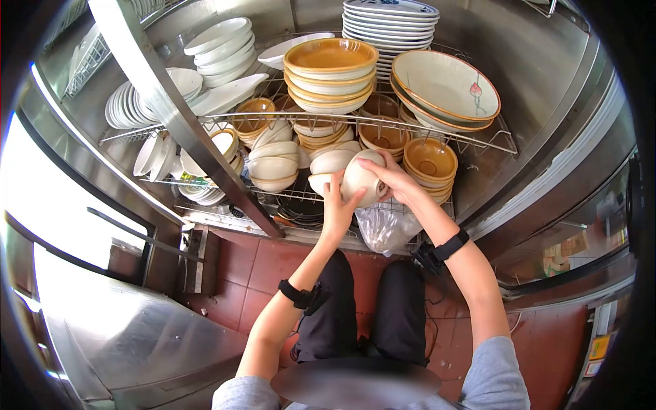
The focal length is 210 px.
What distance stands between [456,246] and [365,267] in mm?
580

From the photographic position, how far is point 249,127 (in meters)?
0.565

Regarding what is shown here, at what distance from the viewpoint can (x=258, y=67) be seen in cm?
42.5

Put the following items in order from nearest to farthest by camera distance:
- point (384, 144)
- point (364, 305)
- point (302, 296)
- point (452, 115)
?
point (452, 115) → point (302, 296) → point (384, 144) → point (364, 305)

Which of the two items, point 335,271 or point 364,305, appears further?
point 364,305

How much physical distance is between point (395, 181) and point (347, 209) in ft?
0.317

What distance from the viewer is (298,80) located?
236 mm

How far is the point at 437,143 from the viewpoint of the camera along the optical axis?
1.388 ft

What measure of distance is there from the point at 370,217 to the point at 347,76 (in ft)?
1.517

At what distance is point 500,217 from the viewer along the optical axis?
0.252m

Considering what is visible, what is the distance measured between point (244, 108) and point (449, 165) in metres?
0.554

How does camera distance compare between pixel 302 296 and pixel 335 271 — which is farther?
pixel 335 271

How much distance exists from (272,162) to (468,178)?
460mm

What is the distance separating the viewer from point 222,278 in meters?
0.856

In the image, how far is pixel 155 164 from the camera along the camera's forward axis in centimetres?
50.2

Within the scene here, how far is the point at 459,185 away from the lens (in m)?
0.441

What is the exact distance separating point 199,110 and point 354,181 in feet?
1.161

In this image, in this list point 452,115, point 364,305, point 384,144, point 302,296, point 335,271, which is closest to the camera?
point 452,115

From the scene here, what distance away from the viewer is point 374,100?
1.821 feet

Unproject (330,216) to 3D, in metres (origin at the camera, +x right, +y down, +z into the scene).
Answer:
(0.013, 0.019, 0.371)

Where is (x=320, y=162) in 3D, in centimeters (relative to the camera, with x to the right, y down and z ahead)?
(-0.4, -10.0, 47.9)

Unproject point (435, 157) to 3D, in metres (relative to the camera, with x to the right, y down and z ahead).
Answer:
(0.258, -0.111, 0.424)
